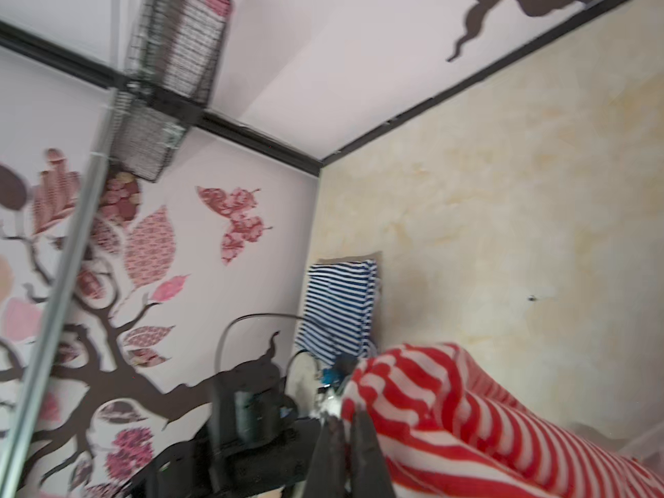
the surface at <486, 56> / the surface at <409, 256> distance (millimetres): 306
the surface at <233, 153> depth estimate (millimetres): 818
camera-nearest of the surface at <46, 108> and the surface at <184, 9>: surface at <184, 9>
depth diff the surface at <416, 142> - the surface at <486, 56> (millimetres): 77
